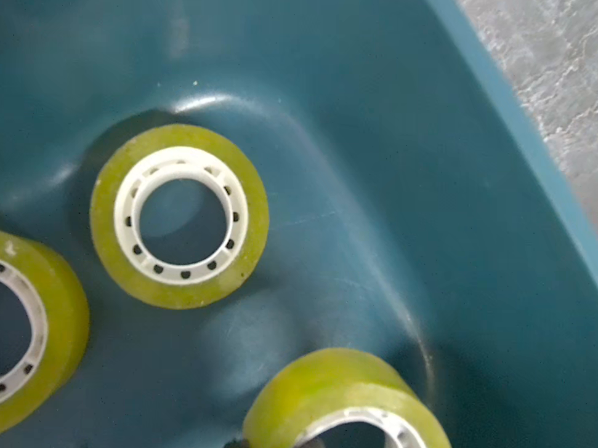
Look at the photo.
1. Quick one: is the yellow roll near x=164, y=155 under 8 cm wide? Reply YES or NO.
YES.
